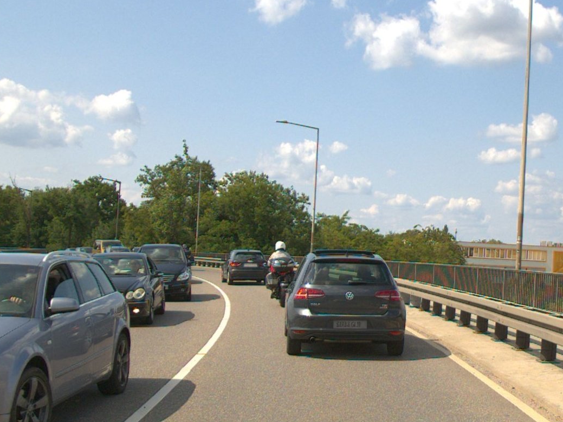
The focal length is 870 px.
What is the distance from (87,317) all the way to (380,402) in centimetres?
294

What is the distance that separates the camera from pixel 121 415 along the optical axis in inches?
331

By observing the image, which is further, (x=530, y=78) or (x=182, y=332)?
(x=530, y=78)

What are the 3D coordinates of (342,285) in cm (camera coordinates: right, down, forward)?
(81, 95, 1171)

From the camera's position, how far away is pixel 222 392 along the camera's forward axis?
31.6 feet

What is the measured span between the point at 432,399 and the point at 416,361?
302 centimetres

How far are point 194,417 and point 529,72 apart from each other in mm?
17572

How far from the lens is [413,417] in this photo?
315 inches

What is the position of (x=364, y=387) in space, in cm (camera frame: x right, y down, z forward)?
(94, 190, 976)

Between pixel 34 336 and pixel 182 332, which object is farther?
pixel 182 332

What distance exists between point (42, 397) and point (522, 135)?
59.7 ft

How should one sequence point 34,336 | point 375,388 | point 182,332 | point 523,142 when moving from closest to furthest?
point 34,336 < point 375,388 < point 182,332 < point 523,142

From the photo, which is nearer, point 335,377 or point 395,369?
point 335,377

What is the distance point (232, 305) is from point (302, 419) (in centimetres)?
1603

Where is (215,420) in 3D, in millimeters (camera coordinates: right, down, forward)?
(-600, 1838, 8102)

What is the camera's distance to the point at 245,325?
58.5 ft

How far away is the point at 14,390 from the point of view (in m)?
6.51

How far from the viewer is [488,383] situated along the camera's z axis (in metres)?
10.0

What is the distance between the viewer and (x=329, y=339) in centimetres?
1163

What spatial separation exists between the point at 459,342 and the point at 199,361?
174 inches

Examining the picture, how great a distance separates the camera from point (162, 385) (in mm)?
10045

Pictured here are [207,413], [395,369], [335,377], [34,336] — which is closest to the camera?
[34,336]

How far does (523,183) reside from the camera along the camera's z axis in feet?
75.5
